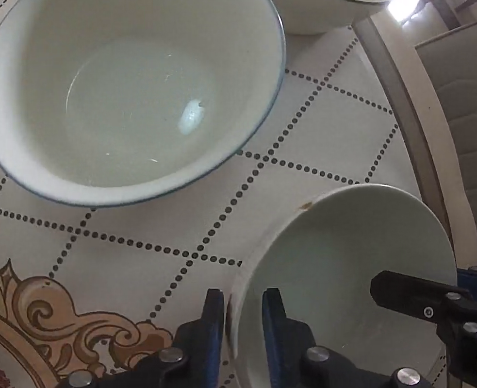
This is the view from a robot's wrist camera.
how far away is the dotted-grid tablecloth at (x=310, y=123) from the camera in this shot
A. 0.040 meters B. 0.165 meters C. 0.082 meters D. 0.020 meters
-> B
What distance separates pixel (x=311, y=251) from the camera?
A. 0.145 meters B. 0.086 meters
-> A
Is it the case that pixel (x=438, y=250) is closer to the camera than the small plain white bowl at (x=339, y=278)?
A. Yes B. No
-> A
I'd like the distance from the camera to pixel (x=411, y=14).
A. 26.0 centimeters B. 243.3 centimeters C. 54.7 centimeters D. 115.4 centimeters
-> D
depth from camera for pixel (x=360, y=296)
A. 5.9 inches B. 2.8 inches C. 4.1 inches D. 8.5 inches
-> A
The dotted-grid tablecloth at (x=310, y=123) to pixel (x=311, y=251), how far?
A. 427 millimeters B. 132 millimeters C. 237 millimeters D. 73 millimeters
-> D
